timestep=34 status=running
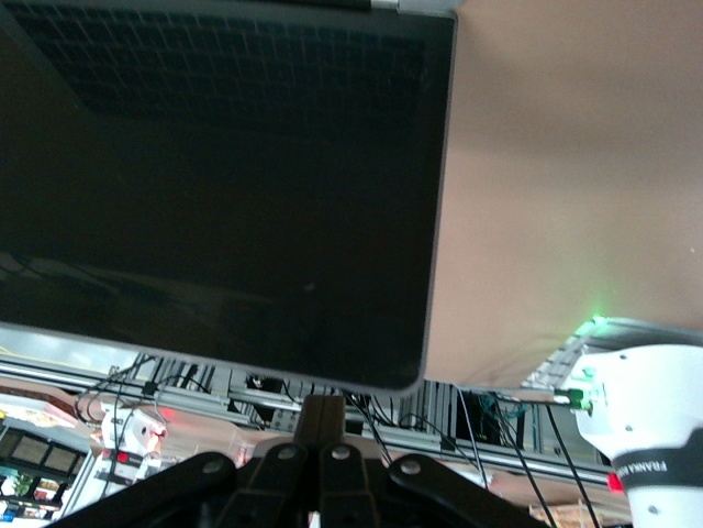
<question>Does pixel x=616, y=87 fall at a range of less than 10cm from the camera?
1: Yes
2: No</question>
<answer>2</answer>
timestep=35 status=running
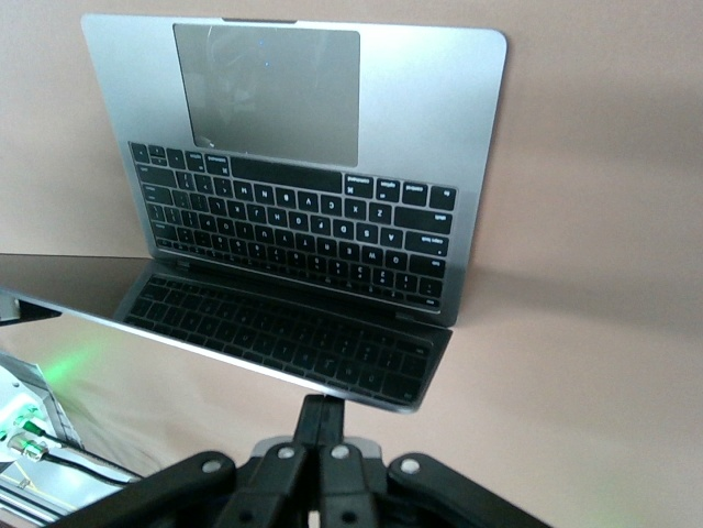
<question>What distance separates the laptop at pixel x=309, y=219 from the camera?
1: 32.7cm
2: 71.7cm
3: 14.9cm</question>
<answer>1</answer>
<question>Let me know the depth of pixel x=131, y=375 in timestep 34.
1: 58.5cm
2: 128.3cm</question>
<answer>2</answer>
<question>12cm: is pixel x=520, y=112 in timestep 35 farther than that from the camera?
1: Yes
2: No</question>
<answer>1</answer>
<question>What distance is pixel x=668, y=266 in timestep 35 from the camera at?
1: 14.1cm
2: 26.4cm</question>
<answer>2</answer>
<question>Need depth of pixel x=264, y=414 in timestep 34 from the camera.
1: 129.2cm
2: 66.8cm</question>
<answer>1</answer>
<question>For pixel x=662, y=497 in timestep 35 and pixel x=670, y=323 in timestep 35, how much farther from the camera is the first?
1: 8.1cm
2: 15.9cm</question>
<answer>1</answer>
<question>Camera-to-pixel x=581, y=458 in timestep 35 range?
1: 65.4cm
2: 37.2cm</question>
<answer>2</answer>
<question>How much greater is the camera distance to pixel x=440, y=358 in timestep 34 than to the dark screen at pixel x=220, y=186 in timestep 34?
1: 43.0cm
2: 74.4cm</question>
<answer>1</answer>
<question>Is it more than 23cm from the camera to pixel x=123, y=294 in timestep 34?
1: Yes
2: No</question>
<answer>2</answer>
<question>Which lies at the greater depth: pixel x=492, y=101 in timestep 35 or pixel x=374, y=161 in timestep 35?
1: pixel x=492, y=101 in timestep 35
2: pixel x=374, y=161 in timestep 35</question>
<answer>2</answer>
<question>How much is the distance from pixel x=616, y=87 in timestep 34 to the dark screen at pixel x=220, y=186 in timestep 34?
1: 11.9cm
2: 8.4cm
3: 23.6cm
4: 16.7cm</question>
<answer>3</answer>
